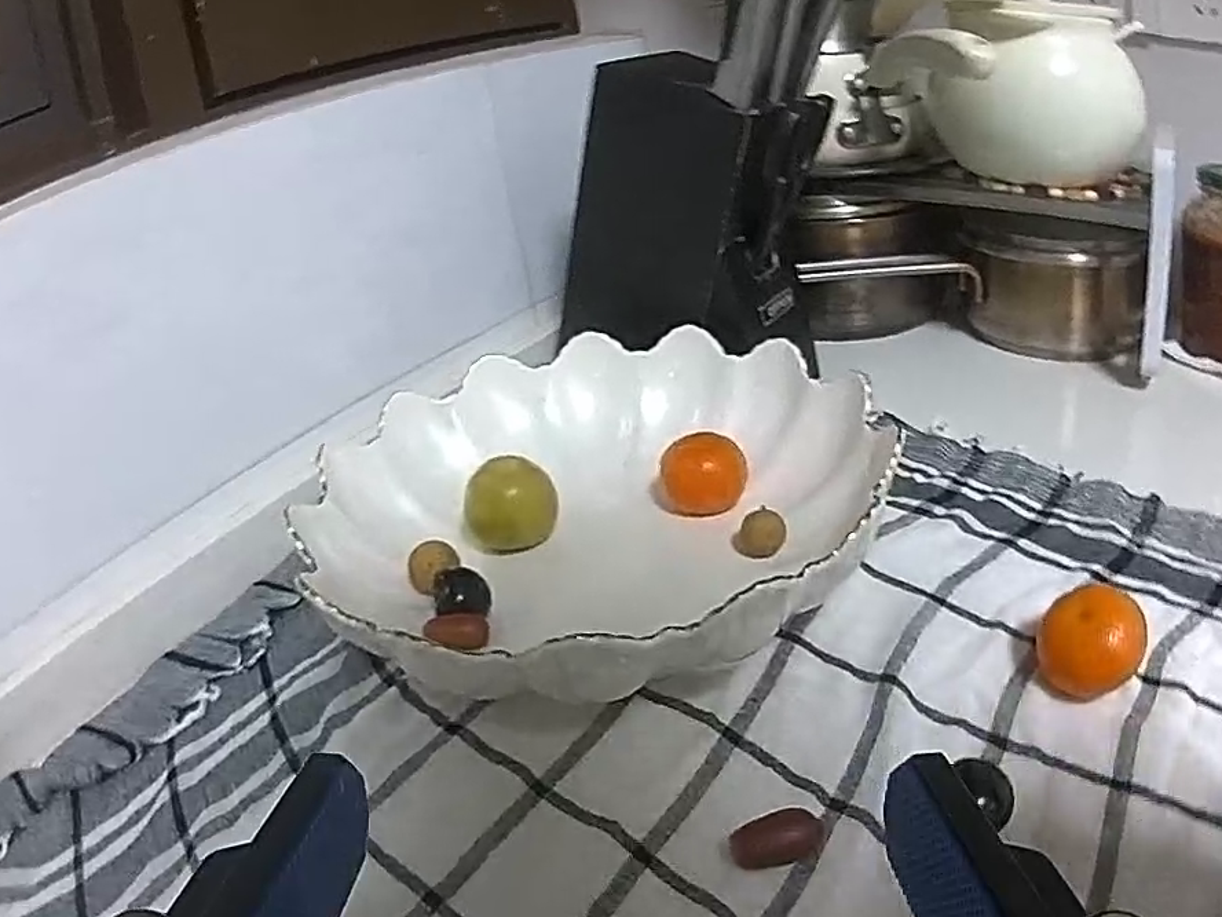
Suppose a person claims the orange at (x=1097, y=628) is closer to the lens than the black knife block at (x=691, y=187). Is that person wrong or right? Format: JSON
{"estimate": "right"}
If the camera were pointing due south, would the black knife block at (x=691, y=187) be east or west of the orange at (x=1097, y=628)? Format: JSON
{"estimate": "east"}
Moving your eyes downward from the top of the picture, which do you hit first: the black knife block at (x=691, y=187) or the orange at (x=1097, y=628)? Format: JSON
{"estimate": "the black knife block"}
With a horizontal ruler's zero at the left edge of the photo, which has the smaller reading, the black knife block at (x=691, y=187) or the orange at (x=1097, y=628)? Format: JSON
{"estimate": "the black knife block"}
